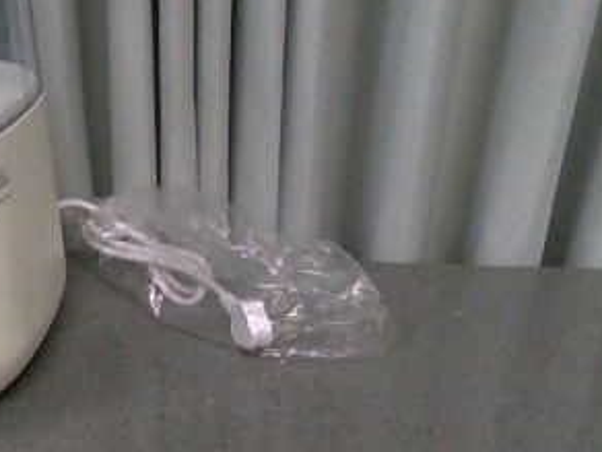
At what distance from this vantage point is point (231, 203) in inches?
26.37

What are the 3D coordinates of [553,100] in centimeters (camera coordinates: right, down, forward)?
(18.4, -9.0, 64.8)

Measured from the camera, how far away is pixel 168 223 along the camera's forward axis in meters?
0.62

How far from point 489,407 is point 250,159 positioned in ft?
0.87

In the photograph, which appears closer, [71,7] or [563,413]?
[563,413]

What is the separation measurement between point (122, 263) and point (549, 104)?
1.114 ft

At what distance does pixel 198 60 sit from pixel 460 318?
0.27m

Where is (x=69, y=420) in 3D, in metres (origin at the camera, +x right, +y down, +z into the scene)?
(-0.135, 0.113, 0.459)

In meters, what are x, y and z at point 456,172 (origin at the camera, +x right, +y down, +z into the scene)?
(0.124, -0.041, 0.696)

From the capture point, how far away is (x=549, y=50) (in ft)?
2.08

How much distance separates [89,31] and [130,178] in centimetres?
11.3

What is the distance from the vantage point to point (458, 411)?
49.8 cm

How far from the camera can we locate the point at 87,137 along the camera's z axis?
650mm

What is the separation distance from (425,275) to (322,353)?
160 millimetres

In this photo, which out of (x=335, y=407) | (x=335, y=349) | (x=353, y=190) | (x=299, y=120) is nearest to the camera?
(x=335, y=407)

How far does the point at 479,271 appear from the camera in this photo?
2.237 ft

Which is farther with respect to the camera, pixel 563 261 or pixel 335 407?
pixel 563 261

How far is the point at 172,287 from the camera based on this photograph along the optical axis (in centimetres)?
58.6

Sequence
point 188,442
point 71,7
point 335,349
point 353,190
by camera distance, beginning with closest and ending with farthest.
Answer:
point 188,442
point 335,349
point 71,7
point 353,190

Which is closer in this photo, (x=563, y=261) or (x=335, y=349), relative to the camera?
(x=335, y=349)

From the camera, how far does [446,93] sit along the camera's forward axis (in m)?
0.65

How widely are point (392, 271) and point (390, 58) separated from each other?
0.16 metres

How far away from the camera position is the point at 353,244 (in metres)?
0.72
